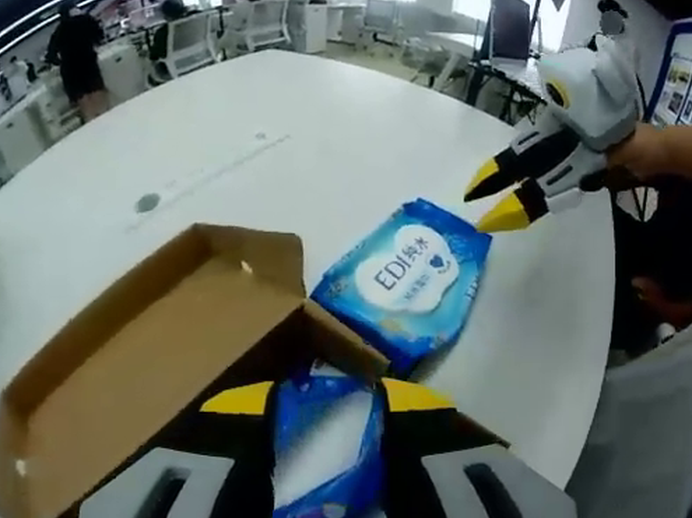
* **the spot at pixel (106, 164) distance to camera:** 398mm.
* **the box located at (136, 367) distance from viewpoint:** 168mm.
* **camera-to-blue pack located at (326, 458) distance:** 152mm.
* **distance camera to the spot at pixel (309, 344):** 194mm.
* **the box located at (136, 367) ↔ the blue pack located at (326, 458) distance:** 151mm.
